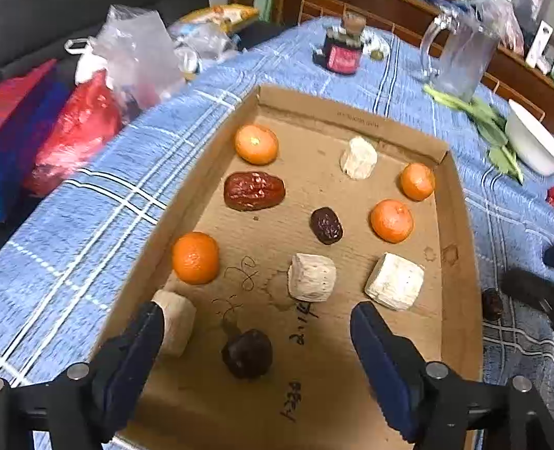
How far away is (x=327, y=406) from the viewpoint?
158 millimetres

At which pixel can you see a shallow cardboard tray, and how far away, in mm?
(461, 246), 219 mm

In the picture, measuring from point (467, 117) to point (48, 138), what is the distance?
2.515 ft

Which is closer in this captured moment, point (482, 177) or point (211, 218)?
point (211, 218)

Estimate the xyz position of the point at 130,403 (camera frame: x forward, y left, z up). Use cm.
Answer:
(7.1, 4.0, -5.0)

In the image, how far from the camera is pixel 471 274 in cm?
19.6

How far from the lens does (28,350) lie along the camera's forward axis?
5.16 inches

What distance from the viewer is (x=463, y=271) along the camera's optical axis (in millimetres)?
205

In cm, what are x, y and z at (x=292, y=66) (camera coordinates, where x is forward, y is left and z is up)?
(38.5, -2.2, 21.0)

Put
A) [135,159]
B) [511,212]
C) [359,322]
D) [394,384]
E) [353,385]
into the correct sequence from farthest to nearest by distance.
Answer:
[511,212] → [135,159] → [353,385] → [359,322] → [394,384]

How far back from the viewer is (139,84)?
616 millimetres

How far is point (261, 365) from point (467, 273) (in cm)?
15.9

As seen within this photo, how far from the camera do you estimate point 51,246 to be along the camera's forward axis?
173 millimetres

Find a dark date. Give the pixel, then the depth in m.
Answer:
[326, 226], 0.218 m

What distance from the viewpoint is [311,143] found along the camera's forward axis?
0.298 m

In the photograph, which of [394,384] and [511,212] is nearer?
[394,384]

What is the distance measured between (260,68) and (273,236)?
0.249 meters

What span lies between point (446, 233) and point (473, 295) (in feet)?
0.242

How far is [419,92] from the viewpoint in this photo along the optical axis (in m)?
0.437
